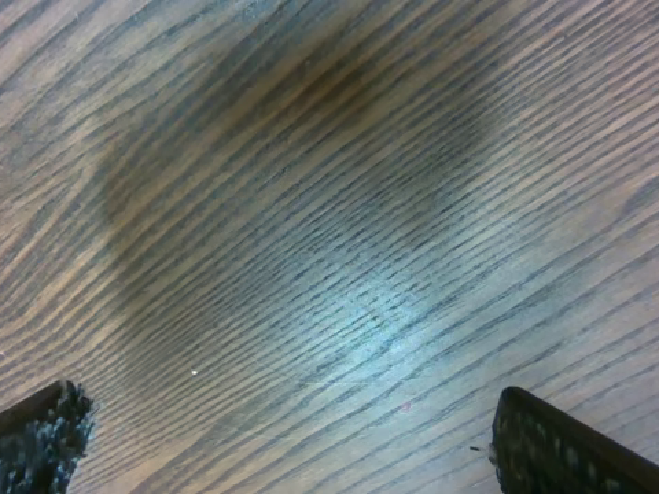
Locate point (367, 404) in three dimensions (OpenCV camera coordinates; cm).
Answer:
(1.3, 5.5, 15.6)

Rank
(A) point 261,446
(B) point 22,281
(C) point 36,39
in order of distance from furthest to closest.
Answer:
(A) point 261,446 → (B) point 22,281 → (C) point 36,39

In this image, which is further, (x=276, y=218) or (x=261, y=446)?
(x=261, y=446)

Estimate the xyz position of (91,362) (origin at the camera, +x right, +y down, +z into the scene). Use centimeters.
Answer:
(-8.0, 3.9, 14.2)

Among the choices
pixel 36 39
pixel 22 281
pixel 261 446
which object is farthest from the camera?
pixel 261 446

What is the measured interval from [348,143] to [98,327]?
3.80 inches

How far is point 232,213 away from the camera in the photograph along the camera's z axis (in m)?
0.123

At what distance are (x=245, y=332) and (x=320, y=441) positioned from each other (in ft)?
0.179

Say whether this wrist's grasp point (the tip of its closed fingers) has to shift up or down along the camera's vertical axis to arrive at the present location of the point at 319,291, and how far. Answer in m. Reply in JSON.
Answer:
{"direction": "up", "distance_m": 0.021}

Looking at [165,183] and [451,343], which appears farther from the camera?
[451,343]

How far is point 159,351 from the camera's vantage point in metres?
0.142

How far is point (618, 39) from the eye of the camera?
4.34 inches

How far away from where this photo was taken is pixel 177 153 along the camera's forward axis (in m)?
0.115

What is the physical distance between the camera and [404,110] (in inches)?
4.49

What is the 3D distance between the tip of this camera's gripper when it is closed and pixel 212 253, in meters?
0.054

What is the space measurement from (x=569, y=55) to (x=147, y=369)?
15.1 centimetres

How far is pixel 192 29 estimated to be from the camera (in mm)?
103

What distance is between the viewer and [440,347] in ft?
0.484

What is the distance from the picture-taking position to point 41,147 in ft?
0.367

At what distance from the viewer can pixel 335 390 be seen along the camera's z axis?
0.153 meters

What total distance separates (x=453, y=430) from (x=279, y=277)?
0.289 feet

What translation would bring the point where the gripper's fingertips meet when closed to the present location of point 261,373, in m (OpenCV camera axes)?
(-0.016, 0.008, 0.054)

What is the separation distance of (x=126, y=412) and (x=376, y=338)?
0.302 ft

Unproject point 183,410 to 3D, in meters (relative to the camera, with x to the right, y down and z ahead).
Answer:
(-0.052, 0.058, 0.154)

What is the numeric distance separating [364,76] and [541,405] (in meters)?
0.082

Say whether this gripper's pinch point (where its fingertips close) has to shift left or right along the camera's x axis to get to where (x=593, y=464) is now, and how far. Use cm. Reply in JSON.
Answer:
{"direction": "right", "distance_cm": 4.6}

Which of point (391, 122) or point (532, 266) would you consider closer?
point (391, 122)
